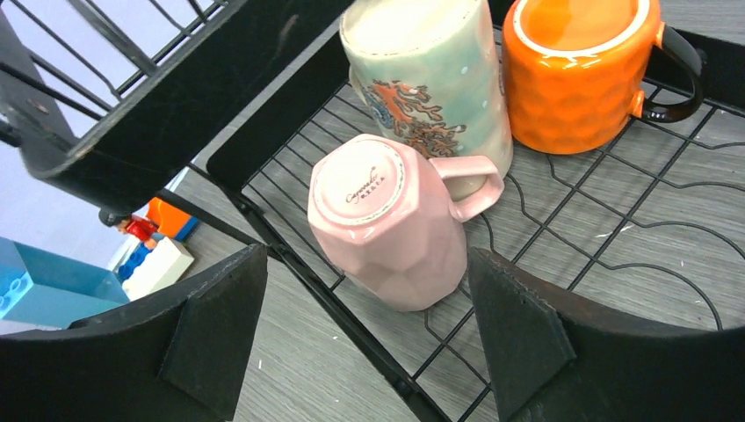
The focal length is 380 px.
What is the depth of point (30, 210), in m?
0.398
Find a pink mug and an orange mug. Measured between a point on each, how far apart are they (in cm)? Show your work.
Pink mug: at (386, 217), depth ≈ 17.6 cm
Orange mug: at (578, 43), depth ≈ 20.9 cm
Offset in the image plane ≈ 14.5 cm
Depth offset = 20.9 − 17.6 = 3.3 cm
Total distance = √(offset in the image plane² + depth offset²) = √(14.5² + 3.3²) = 14.9 cm
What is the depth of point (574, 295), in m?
0.099
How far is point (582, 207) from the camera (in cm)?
28.0
